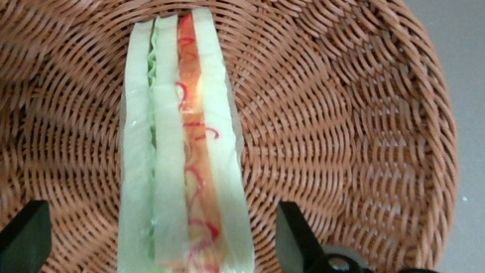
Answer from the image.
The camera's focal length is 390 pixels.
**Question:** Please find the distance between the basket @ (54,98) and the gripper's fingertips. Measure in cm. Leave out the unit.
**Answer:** 11.5

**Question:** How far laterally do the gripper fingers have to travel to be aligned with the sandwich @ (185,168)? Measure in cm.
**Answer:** 0.8 to the right

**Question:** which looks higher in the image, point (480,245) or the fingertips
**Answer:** the fingertips

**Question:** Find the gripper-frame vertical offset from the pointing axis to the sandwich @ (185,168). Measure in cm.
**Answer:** 1.9 up

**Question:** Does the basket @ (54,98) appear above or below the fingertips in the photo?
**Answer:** above

